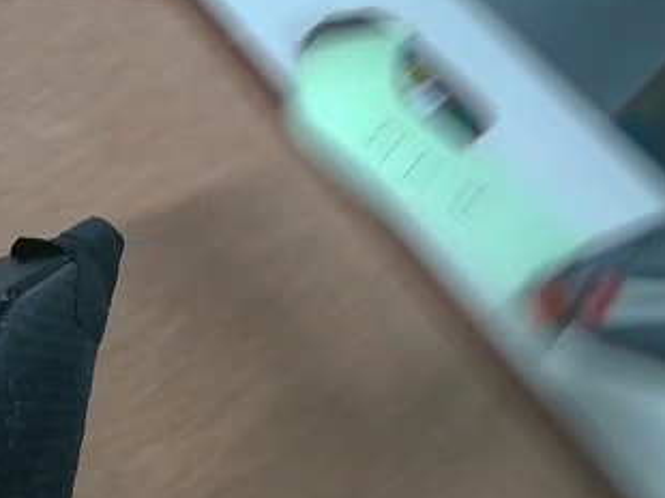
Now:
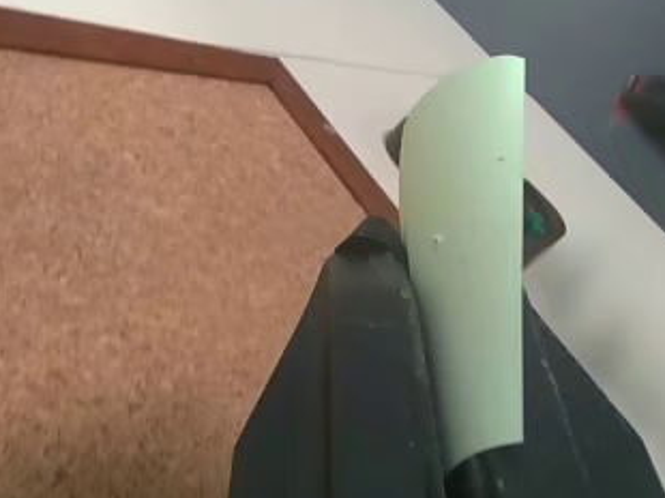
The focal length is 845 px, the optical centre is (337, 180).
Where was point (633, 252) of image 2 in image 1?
[560, 144]
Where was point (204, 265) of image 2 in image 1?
[97, 182]
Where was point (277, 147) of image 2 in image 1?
[180, 57]
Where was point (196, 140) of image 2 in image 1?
[90, 55]
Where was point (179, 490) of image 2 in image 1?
hidden
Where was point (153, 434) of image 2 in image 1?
hidden
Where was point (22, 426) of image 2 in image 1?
out of view
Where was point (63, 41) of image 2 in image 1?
out of view
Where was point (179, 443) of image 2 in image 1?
hidden
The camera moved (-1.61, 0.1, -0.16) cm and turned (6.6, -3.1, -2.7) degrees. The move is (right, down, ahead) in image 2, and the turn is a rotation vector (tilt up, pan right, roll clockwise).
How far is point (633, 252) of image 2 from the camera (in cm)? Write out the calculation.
In image 1: (560, 144)
Lens distortion: small
With the camera's turn undone = (560, 144) rotated by (-6.6, 3.1, 2.7) degrees = (609, 254)
Disparity in x = 609 - 633 = -24 px
Pixels from centre = 609 - 337 = 272 px
Depth = (focal length × move right - pixels from centre × move ahead) / disparity = (845 × (-1.61) - 272 × (-0.16)) / (-24) = (-1360.45 - (-43.52)) / (-24) = -1316.93 / (-24) = 54.9 cm
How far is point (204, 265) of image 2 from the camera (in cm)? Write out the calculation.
In image 1: (97, 182)
Lens distortion: small
With the camera's turn undone = (97, 182) rotated by (-6.6, 3.1, 2.7) degrees = (142, 269)
Disparity in x = 142 - 204 = -62 px
Pixels from centre = 142 - 337 = -195 px
Depth = (focal length × move right - pixels from centre × move ahead) / disparity = (845 × (-1.61) - (-195) × (-0.16)) / (-62) = (-1360.45 - 31.2) / (-62) = -1391.65 / (-62) = 22.4 cm
